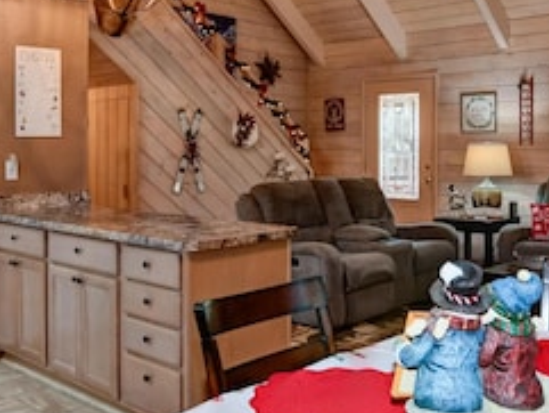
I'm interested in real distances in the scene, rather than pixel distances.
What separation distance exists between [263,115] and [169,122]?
3.98 ft

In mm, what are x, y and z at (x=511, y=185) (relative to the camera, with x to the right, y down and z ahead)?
(2282, -217, 6741)

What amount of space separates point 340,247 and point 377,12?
282cm

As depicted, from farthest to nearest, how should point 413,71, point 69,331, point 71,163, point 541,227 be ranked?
point 413,71
point 541,227
point 71,163
point 69,331

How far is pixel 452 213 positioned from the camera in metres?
6.60

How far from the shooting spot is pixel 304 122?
8.35 metres

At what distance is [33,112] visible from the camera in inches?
173

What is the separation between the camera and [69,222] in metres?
3.61

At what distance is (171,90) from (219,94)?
1.93 feet

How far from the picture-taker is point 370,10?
277 inches

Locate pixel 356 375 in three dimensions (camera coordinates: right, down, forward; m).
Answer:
(0.18, 0.36, 1.57)

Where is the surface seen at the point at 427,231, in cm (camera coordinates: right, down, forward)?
(127, 19, 590)

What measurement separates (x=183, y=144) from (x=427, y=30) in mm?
2800

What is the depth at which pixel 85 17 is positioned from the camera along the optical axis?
4.63 meters

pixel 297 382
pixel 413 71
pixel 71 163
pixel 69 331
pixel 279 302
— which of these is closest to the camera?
pixel 297 382

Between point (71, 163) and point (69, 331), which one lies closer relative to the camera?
point (69, 331)

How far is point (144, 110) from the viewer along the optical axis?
20.2 ft

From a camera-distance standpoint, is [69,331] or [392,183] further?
[392,183]

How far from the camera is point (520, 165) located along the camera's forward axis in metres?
6.67

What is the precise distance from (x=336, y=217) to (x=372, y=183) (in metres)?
0.62

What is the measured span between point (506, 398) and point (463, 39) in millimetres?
6208

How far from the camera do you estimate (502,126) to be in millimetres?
6753

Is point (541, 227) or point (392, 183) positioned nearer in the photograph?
point (541, 227)
